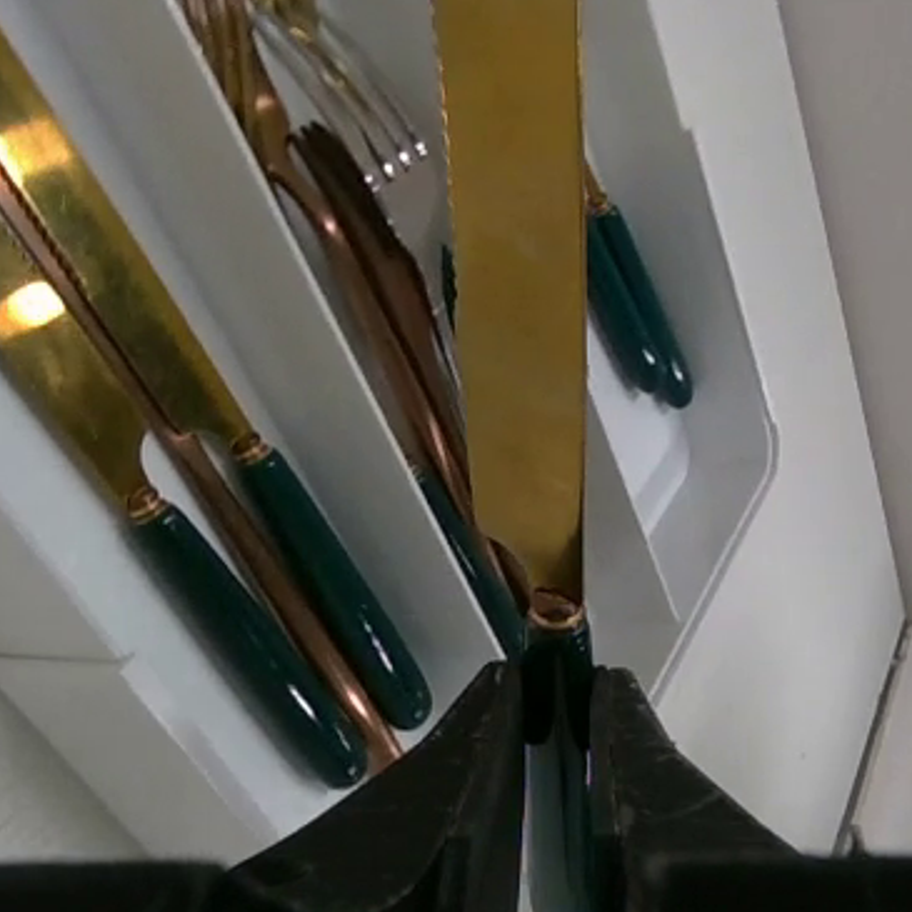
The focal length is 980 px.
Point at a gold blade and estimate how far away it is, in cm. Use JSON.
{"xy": [505, 16], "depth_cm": 8.9}
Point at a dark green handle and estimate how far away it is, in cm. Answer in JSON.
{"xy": [223, 613], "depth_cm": 20.3}
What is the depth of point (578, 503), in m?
0.12
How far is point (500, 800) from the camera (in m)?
0.11
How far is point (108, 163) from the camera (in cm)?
18.6
